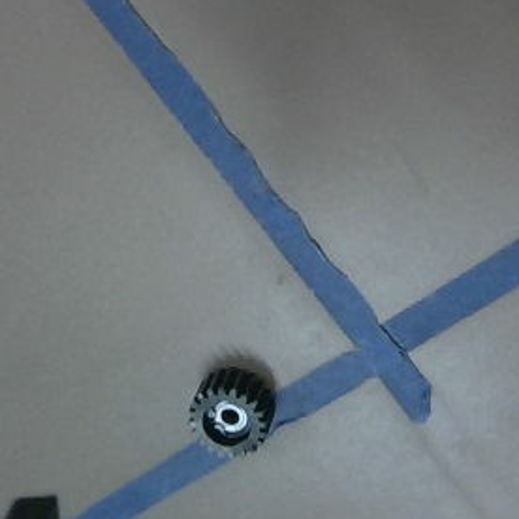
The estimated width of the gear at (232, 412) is 2.2 cm.
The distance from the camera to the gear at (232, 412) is 23.4 cm.
